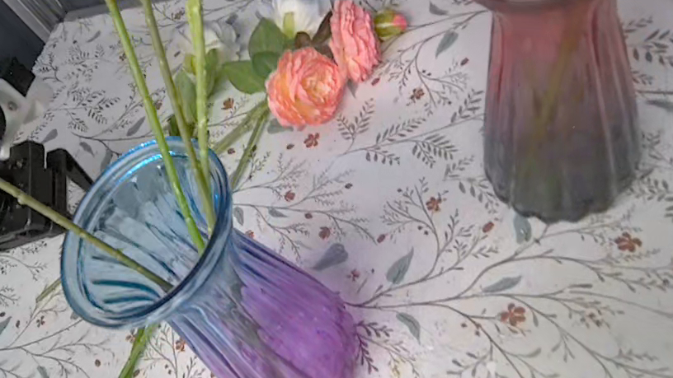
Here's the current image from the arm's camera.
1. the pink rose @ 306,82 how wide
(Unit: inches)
2.7in
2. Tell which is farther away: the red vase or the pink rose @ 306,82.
The pink rose
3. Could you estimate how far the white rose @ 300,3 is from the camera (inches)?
22.7in
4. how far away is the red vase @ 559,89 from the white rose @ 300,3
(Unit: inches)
12.8in
